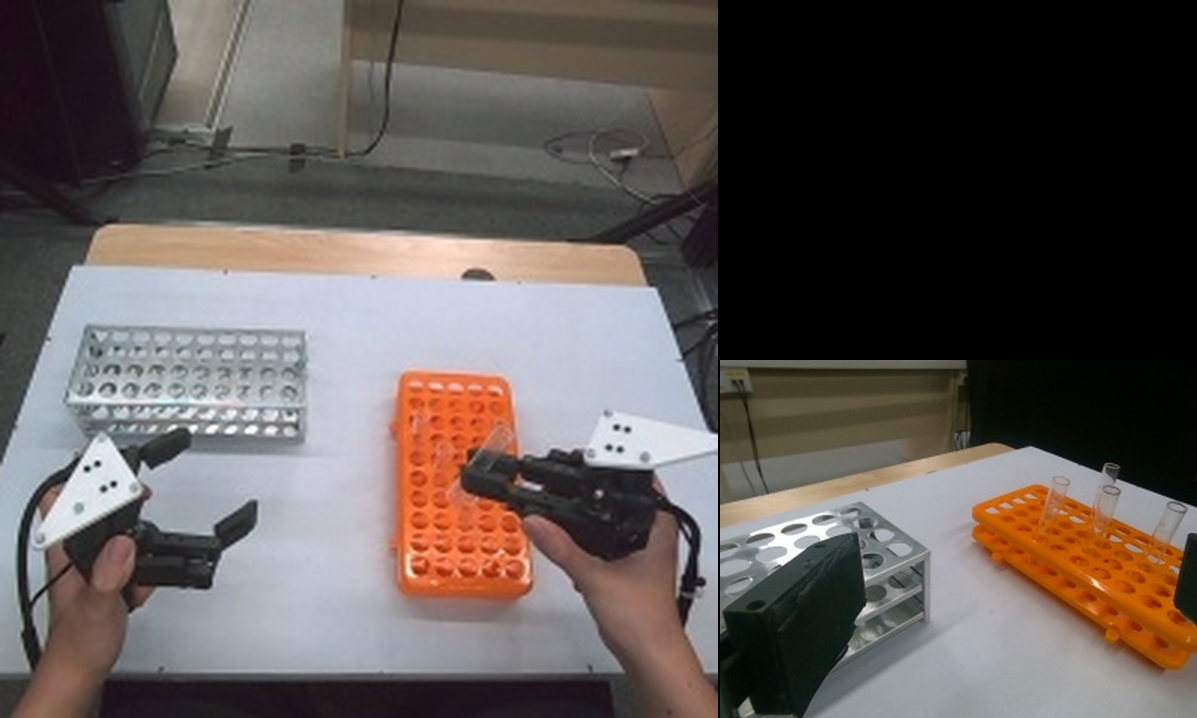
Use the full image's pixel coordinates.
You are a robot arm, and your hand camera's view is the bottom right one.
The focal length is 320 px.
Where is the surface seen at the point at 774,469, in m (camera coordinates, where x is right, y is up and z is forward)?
(-1.167, 0.443, 2.157)

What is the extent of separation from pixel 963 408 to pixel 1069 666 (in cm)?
188.1

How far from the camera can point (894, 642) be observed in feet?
0.867

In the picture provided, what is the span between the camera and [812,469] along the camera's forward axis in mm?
2189

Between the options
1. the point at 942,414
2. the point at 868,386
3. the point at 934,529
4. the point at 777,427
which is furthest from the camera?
the point at 942,414

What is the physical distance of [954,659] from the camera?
0.254 metres

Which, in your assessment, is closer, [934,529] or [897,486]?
[934,529]

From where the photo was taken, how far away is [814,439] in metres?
1.551

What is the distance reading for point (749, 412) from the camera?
134.6 cm

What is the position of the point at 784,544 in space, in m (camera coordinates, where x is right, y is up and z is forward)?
(-0.124, -0.004, 0.242)

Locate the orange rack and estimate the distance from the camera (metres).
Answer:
(1117, 584), 0.264 metres

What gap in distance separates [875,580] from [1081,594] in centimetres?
18.1

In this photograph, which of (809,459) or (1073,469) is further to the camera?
(809,459)

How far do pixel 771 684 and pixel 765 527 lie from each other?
1.249 ft

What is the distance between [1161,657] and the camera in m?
0.234

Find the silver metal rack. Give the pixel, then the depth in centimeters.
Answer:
(781,554), 23.2 centimeters

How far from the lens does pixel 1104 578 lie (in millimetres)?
277

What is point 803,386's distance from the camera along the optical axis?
1415 millimetres

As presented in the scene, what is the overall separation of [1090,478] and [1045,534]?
1.046ft
